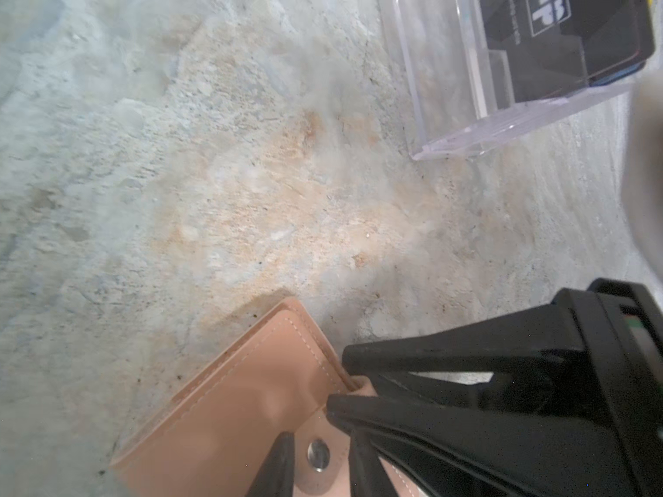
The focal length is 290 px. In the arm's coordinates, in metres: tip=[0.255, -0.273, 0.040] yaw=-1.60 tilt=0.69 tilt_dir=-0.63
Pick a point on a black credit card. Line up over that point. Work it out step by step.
Black credit card: at (565, 45)
Going straight down, the gripper lands at: (297, 421)
Error right in the image ≈ 0.111 m
Error up in the image ≈ 0.151 m
Image right, in the arm's axes = (cos(yaw), sin(yaw)) = (cos(-1.60), sin(-1.60)) = (-0.029, -1.000)
Image up, in the arm's axes = (-sin(yaw), cos(yaw)) = (1.000, -0.029)
Move = error right · image right + error up · image up = 0.111 · (-0.029, -1.000) + 0.151 · (1.000, -0.029) = (0.148, -0.115) m
New position = tip + move = (0.255, -0.273) + (0.148, -0.115) = (0.403, -0.388) m
Length of the move = √(0.148² + (-0.115)²) = 0.187 m
Lined up to begin with (within 0.02 m)? 0.187 ≥ 0.02, so no
